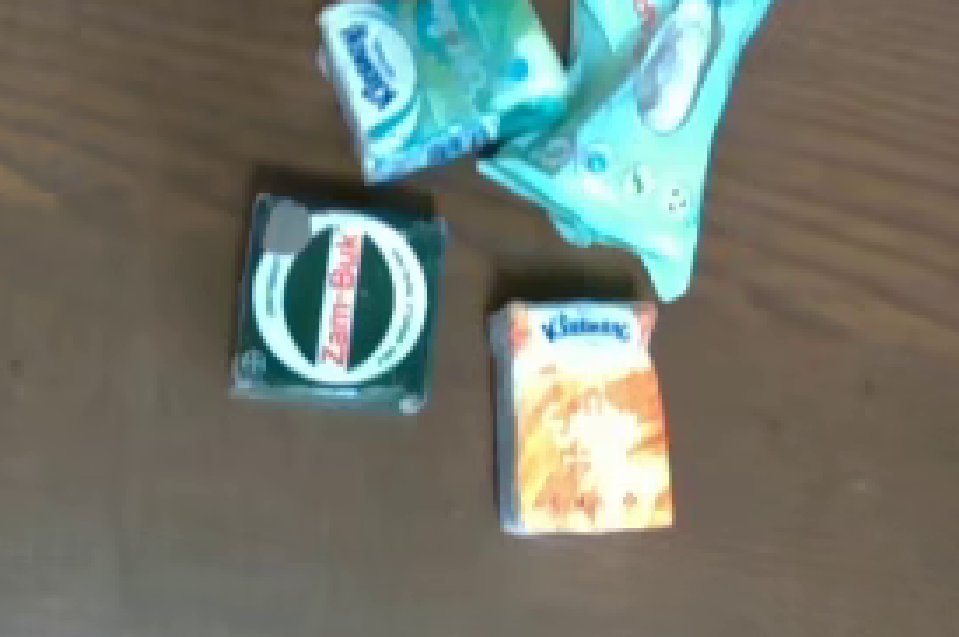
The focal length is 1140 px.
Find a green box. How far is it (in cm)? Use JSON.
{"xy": [348, 260], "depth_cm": 36.2}
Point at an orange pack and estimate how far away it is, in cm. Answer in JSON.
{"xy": [579, 397], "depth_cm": 35.7}
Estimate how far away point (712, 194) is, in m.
0.401
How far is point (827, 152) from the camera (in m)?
0.406
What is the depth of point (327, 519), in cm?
38.1
